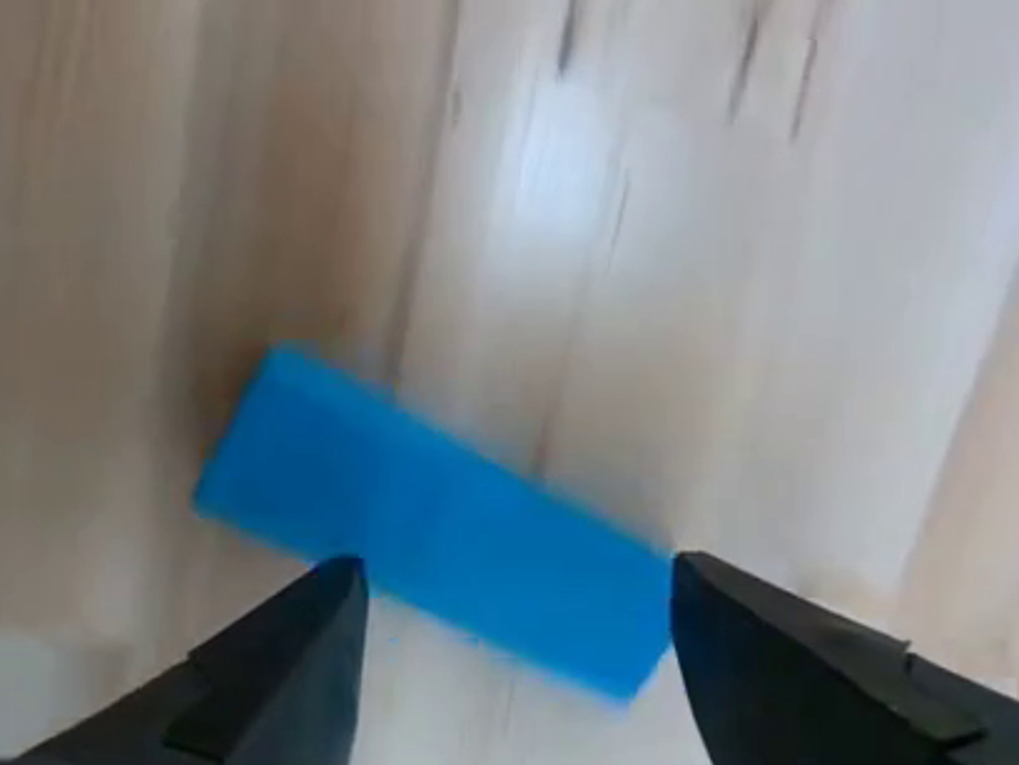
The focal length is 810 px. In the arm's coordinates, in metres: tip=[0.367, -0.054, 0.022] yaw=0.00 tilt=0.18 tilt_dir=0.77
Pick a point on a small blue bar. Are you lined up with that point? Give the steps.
Small blue bar: at (437, 522)
Where the gripper would land: (503, 548)
Error right in the picture ≈ -0.011 m
Error up in the picture ≈ 0.005 m
Picture right, in the arm's axes = (cos(yaw), sin(yaw)) = (cos(0.00), sin(0.00)) = (1.000, 0.000)
Picture up, in the arm's axes = (-sin(yaw), cos(yaw)) = (0.000, 1.000)
Move = error right × picture right + error up × picture up = -0.011 × (1.000, 0.000) + 0.005 × (0.000, 1.000) = (-0.011, 0.005) m
Goal = tip + move = (0.367, -0.054) + (-0.011, 0.005) = (0.356, -0.049) m
Distance to move = √((-0.011)² + 0.005²) = 0.012 m
Lined up (within 0.02 m)? 0.012 < 0.02, so yes
